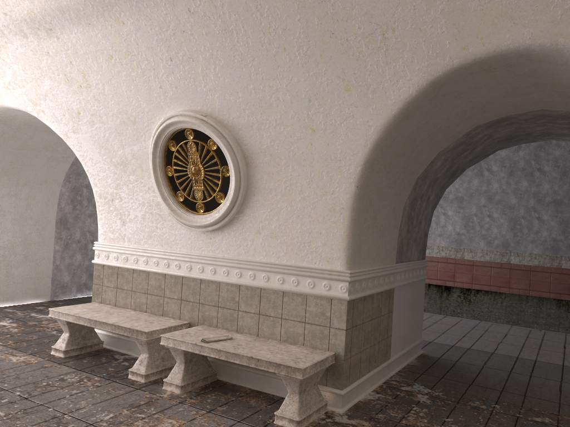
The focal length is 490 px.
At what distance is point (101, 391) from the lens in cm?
444

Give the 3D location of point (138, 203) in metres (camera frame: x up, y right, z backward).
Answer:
(0.11, -1.65, -5.57)

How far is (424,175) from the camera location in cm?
546

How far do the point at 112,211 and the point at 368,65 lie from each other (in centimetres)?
357

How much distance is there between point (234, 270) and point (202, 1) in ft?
8.11

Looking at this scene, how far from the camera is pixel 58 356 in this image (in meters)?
5.36

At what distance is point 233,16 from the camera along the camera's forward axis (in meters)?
3.97

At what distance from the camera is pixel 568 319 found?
34.7 ft

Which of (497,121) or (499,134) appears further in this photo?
(499,134)

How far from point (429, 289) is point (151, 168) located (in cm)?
879

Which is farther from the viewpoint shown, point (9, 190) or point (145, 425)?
point (9, 190)

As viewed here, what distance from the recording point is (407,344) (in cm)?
592

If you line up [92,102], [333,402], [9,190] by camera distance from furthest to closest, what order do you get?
[9,190]
[92,102]
[333,402]

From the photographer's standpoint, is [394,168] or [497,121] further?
[497,121]

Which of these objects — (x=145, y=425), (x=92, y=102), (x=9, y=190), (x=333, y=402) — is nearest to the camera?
(x=145, y=425)

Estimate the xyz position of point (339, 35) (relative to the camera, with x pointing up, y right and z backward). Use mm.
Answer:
(1330, 406, -3692)

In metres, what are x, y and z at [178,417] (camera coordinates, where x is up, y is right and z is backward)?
(-1.64, -0.85, -3.97)

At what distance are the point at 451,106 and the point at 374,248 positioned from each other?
1.50 meters

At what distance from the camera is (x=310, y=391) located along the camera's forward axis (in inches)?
163

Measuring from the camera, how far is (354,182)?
13.7ft

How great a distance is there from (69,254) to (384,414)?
654 cm

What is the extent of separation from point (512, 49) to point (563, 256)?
347 inches

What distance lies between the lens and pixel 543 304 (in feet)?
35.5
